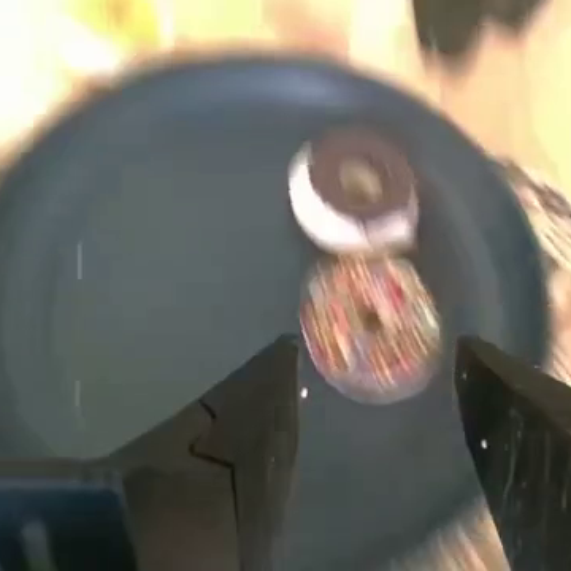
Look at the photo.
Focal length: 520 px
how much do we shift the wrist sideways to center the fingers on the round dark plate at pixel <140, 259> 0.078 m to the left
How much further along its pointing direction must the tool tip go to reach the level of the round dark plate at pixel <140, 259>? ~0.083 m
